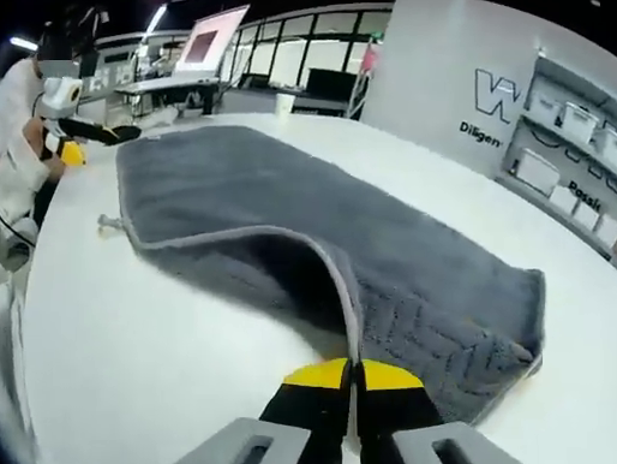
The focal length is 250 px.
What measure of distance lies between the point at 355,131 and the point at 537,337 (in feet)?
2.83

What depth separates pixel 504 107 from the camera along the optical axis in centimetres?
170.8

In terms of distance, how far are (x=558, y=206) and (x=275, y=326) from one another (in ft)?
7.54

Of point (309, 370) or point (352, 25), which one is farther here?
point (352, 25)

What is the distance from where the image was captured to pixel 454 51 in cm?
185.5

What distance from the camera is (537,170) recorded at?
54.96 inches

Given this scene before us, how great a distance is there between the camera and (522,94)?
1.51 meters

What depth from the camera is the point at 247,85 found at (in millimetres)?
2896

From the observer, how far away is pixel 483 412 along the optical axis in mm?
99

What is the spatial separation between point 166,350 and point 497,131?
2.78 metres

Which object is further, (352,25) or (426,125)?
(352,25)

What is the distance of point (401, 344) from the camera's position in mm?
142

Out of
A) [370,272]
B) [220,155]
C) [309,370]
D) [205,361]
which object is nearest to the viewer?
[309,370]

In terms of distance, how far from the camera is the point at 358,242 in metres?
0.24

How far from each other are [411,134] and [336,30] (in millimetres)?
2527

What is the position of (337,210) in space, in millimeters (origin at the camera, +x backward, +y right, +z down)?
(-292, 34, -24)

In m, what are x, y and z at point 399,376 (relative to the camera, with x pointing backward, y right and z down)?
(-0.083, 0.034, 0.057)

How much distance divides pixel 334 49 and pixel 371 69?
1.65 meters

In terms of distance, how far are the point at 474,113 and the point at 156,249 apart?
2.79 m

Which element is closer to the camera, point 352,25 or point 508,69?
point 508,69

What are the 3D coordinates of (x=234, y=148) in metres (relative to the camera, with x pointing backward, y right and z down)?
(-0.442, -0.140, -0.154)

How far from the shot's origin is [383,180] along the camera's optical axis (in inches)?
16.91

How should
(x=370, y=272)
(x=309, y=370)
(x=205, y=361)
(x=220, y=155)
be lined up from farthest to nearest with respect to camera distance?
(x=220, y=155), (x=370, y=272), (x=205, y=361), (x=309, y=370)
